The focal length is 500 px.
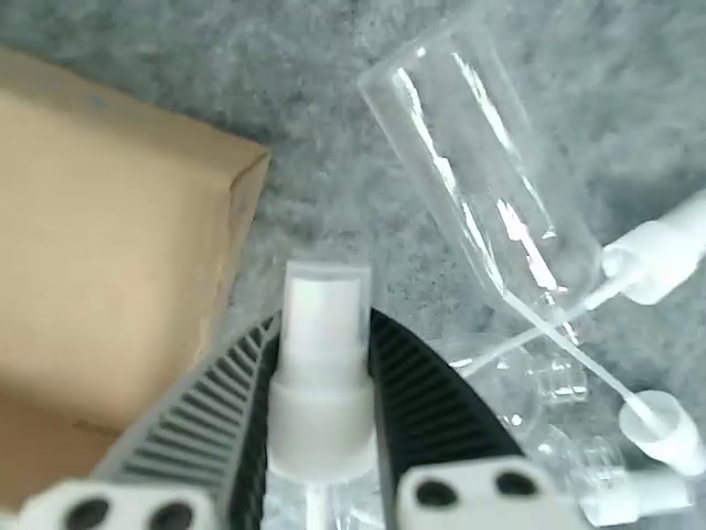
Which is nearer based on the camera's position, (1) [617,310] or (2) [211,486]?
(2) [211,486]

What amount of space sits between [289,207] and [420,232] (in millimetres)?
51

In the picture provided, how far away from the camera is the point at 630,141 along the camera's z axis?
0.568ft

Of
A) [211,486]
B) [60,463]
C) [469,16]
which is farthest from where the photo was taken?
[60,463]

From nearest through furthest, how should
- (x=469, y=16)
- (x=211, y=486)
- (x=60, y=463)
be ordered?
(x=211, y=486) < (x=469, y=16) < (x=60, y=463)

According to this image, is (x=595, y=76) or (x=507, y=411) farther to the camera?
(x=507, y=411)

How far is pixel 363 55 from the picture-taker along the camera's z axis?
17.0cm

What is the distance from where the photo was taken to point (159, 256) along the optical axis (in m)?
0.200

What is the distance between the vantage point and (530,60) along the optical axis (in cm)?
16.7

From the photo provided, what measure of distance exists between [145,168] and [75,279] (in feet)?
0.193

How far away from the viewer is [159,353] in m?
0.215

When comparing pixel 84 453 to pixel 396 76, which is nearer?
pixel 396 76

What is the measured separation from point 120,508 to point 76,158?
15.8 cm

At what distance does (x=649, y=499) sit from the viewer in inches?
8.22

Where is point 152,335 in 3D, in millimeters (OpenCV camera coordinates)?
(-85, 29, 213)

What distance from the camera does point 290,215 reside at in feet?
0.627

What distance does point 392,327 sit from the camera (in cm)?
12.3

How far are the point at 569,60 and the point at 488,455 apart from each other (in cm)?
13.8

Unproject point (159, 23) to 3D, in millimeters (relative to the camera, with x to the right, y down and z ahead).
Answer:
(-66, -84, 172)

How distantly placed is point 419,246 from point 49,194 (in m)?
0.146

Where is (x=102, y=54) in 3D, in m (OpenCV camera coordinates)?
(-0.088, -0.075, 0.177)

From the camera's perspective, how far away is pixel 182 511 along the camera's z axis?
7.1 cm

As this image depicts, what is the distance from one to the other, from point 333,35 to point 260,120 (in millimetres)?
38
